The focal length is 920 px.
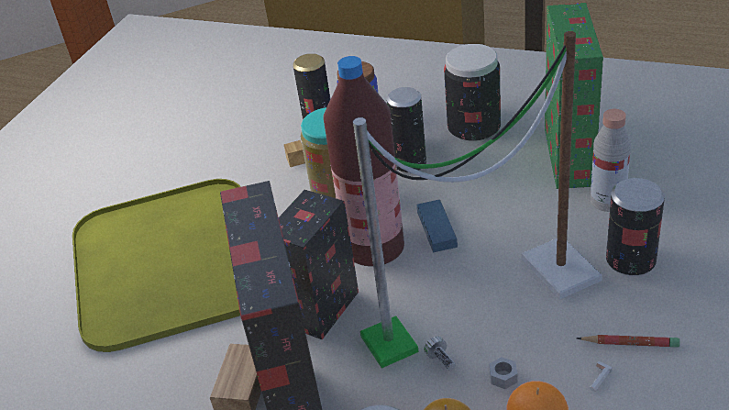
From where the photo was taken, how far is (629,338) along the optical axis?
1.143 meters

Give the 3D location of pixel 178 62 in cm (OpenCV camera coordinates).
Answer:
(-37.1, -28.3, 182.1)

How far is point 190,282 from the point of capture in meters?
1.320

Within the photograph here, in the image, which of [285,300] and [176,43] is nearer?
[285,300]

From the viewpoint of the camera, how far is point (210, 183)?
4.892ft

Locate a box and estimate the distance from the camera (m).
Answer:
(582, 90), 1.282 m

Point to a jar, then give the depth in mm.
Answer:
[472,92], 1446 mm

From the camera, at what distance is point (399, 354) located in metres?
1.161

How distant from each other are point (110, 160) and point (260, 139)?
10.40 inches

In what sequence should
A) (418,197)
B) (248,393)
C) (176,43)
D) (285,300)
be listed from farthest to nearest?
1. (176,43)
2. (418,197)
3. (248,393)
4. (285,300)

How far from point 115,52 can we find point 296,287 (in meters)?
0.933

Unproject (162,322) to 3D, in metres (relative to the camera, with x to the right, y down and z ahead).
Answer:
(-0.279, 0.162, 1.263)

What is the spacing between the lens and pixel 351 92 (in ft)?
3.774

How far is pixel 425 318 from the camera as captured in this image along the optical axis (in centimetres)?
122.1

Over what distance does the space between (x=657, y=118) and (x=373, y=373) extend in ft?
2.235

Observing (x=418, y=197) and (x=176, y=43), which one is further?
(x=176, y=43)

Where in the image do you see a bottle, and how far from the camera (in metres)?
(610,158), 1.283 metres

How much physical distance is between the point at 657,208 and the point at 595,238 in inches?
5.94

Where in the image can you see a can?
(635, 226)

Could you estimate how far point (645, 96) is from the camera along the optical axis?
1.557 m

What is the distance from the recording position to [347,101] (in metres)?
1.154
